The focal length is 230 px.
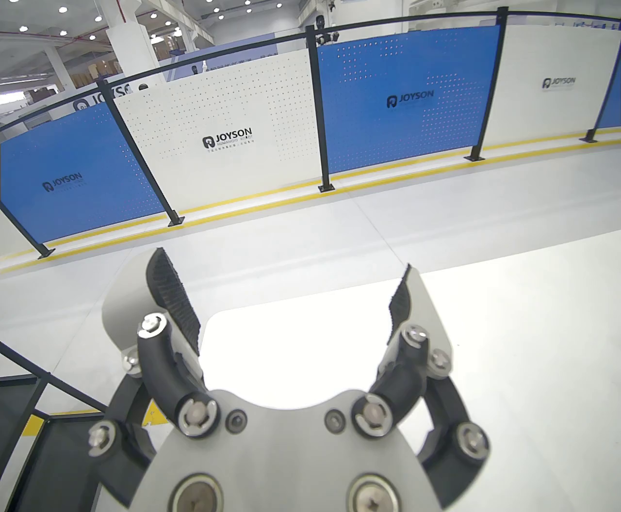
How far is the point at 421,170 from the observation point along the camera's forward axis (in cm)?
204.0

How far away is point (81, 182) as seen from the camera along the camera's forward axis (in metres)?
1.830

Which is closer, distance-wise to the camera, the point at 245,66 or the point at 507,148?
the point at 245,66

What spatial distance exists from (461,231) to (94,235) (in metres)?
3.141

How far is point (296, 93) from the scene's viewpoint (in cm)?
168.0

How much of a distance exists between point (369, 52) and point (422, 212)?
1197 millimetres

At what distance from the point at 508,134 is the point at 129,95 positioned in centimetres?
323.7

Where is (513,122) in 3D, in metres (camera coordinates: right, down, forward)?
(2.026, -1.261, 1.973)

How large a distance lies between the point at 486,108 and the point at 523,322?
8.008 feet

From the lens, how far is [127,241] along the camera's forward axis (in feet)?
6.768

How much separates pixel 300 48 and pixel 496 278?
1.896m

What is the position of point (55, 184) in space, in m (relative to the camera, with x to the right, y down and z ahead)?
(-1.985, -0.619, 1.785)

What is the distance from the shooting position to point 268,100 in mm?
1691

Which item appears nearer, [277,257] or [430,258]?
[430,258]

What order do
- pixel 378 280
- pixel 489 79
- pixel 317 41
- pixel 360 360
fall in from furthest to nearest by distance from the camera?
pixel 489 79 → pixel 317 41 → pixel 378 280 → pixel 360 360

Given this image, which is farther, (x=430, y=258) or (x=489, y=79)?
(x=489, y=79)

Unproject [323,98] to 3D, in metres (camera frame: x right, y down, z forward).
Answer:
(0.224, -1.211, 1.713)

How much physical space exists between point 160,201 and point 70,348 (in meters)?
1.318

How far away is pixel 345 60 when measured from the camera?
158.2 cm

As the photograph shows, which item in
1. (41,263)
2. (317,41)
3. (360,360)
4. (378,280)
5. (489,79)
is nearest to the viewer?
(360,360)

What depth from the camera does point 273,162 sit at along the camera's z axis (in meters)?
1.984

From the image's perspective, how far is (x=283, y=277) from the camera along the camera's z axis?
55.92 inches

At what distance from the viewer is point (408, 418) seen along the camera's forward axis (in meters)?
0.292
